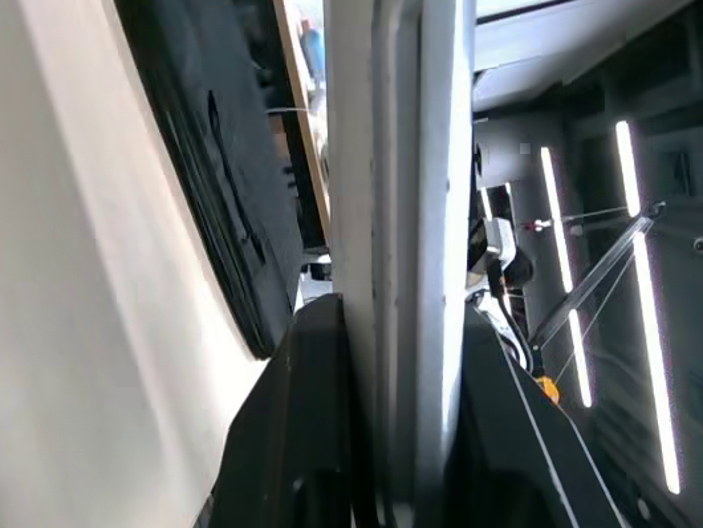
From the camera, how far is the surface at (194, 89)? 41.8 cm
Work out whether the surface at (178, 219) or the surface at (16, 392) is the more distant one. the surface at (178, 219)
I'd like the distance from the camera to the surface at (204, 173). 41.5 cm
